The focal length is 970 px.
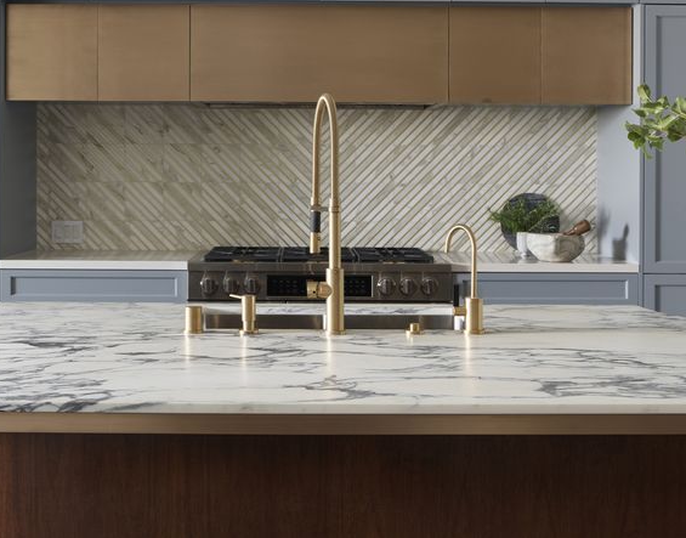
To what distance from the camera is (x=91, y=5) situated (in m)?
4.18

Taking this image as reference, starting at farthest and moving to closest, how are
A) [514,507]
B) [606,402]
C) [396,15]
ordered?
[396,15] > [514,507] > [606,402]

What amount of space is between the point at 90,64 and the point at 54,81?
165 mm

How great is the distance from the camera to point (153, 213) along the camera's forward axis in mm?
4708

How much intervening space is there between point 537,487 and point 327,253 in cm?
261

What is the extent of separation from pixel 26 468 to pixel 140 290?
7.88 ft

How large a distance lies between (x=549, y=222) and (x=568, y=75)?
27.0 inches

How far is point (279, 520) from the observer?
169 cm

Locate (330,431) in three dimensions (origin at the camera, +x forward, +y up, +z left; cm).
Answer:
(136, -22, 1)

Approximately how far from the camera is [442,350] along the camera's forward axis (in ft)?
5.95

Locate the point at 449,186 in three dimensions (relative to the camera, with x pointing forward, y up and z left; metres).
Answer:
(4.60, 0.40, -0.52)

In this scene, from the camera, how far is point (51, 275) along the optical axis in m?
4.17

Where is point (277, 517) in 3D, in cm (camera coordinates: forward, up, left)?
(169, -42, 10)

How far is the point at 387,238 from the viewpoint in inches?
182

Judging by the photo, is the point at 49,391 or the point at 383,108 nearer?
the point at 49,391

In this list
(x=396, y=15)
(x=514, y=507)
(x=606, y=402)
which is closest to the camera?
(x=606, y=402)

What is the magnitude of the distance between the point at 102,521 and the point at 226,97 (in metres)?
2.69

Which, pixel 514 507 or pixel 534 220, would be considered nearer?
pixel 514 507

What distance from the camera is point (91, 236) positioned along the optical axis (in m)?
4.73

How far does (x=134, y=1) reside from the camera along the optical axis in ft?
13.5

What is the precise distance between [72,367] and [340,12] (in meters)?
2.77

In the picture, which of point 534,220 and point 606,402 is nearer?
point 606,402

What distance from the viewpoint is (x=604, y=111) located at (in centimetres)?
434
